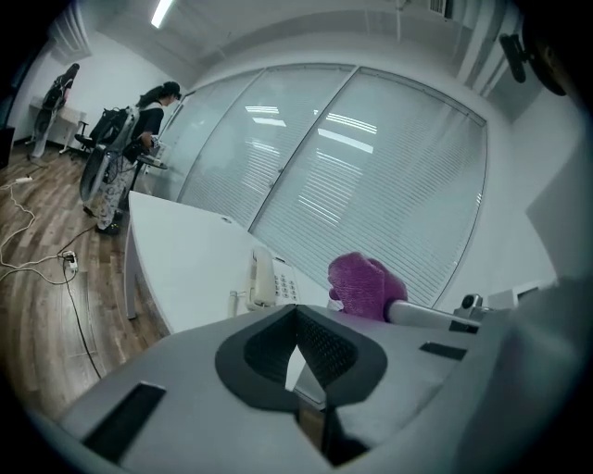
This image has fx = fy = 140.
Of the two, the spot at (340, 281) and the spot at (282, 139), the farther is the spot at (282, 139).
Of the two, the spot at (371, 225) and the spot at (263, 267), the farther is the spot at (371, 225).
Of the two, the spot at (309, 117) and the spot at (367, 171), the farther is the spot at (309, 117).
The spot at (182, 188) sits 123.3 cm from the camera.
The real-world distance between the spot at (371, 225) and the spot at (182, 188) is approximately 177.4 cm.
